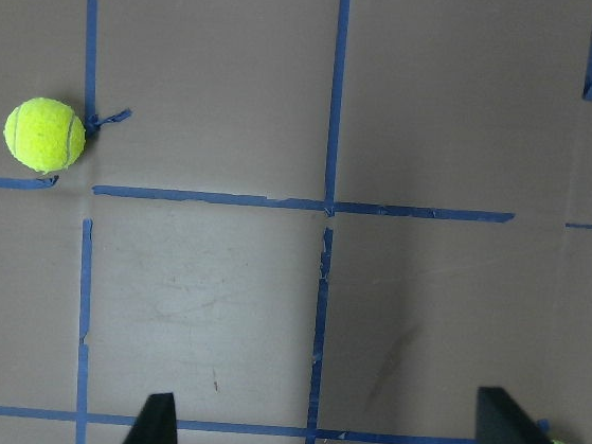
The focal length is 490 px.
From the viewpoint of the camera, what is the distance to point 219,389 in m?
0.511

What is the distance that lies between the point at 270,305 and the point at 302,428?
13.7 centimetres

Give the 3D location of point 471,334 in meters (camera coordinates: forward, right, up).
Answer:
(0.509, 0.181, -0.116)

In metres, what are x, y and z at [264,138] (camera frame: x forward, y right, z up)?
(0.484, -0.031, 0.083)

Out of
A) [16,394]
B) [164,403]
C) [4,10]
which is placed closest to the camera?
[164,403]

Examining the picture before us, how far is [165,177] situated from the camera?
0.486 m

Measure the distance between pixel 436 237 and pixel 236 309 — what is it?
8.52 inches

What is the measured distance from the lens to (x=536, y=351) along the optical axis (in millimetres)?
512

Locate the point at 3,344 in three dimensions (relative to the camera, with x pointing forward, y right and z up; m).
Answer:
(0.502, -0.304, -0.128)

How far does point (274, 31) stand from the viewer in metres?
0.473

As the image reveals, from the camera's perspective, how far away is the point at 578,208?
49.7cm

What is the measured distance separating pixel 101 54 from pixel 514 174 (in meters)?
0.423

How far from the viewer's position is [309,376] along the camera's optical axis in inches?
20.13

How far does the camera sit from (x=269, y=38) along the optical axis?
0.473 metres

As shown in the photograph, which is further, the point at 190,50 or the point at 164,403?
the point at 190,50

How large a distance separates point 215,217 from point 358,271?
155 millimetres

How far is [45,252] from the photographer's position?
492 mm

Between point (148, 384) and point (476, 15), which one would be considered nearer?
point (476, 15)

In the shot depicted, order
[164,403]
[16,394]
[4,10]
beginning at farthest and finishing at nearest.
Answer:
[16,394] → [4,10] → [164,403]

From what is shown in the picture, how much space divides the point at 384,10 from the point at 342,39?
4.9cm

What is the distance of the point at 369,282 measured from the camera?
1.645 feet

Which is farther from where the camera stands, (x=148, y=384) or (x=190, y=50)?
(x=148, y=384)

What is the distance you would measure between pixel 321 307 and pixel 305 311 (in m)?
0.017
